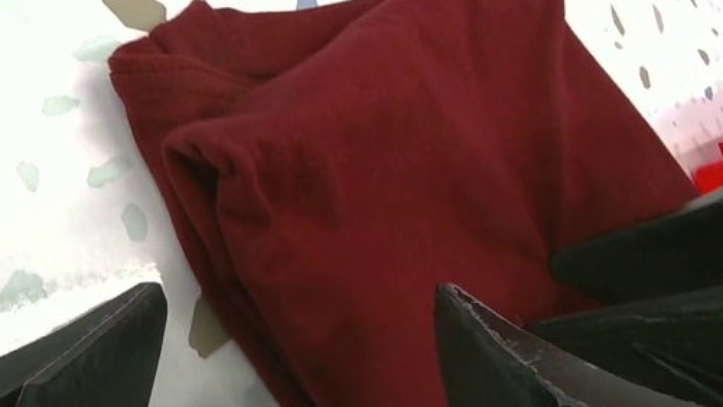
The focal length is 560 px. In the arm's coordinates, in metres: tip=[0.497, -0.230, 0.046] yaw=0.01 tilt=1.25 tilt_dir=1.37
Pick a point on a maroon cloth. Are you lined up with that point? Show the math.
Maroon cloth: pixel (352, 155)
Where the gripper would land if it went straight down: (273, 302)
Gap right in the picture ≈ 0.022 m
Gap up in the picture ≈ 0.048 m
Picture right, in the arm's axes = (cos(yaw), sin(yaw)) = (cos(0.01), sin(0.01)) = (1.000, 0.010)
Picture up, in the arm's axes = (-sin(yaw), cos(yaw)) = (-0.010, 1.000)
Move = gap right × picture right + gap up × picture up = 0.022 × (1.000, 0.010) + 0.048 × (-0.010, 1.000) = (0.022, 0.048) m
New position = tip + move = (0.497, -0.230) + (0.022, 0.048) = (0.519, -0.182) m
Distance to move = √(0.022² + 0.048²) = 0.053 m
Lined up (within 0.02 m)? 0.053 ≥ 0.02, so no
